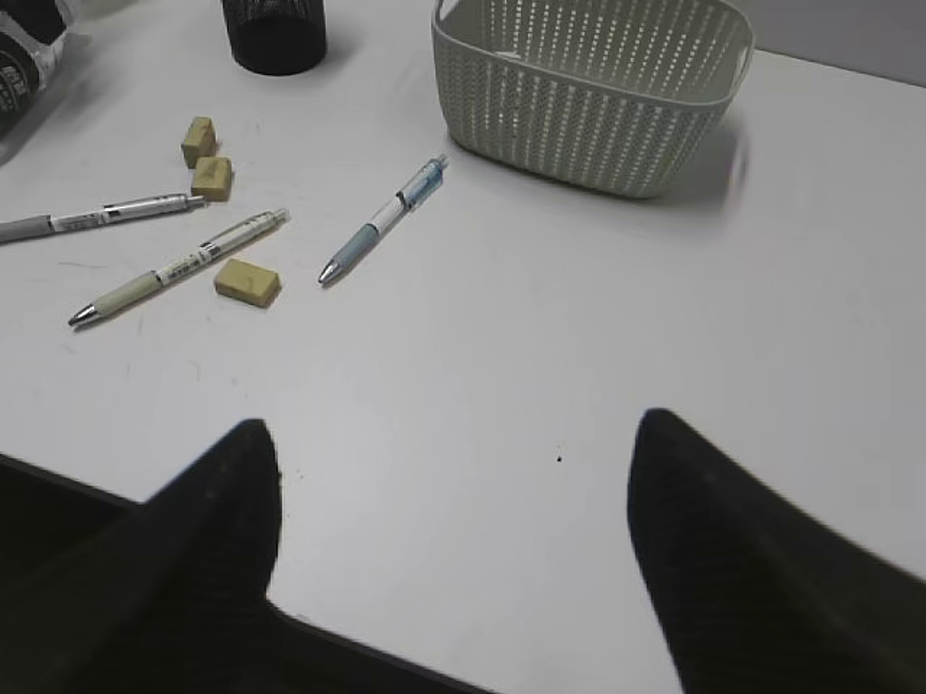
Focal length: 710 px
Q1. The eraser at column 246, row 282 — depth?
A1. I'd say 42.3 centimeters.

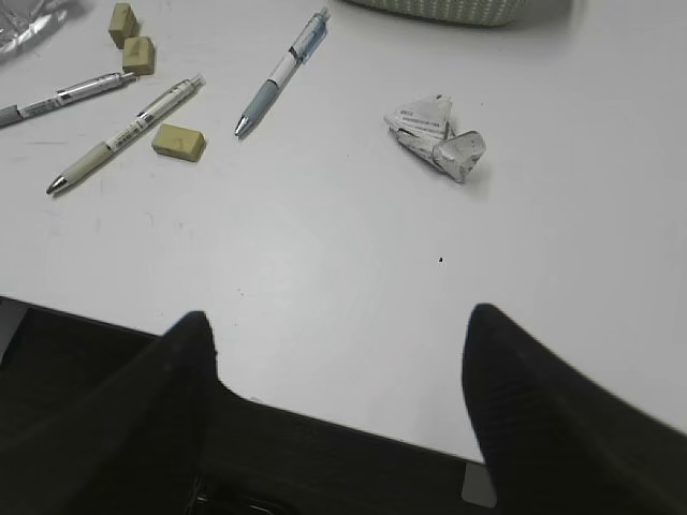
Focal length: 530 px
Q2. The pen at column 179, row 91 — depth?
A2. I'd say 41.6 centimeters.

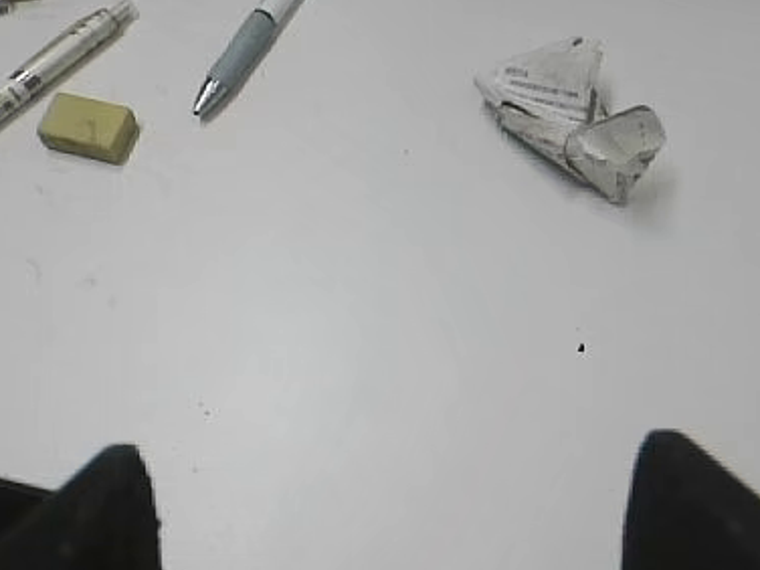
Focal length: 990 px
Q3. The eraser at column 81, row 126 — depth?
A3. I'd say 39.1 centimeters.

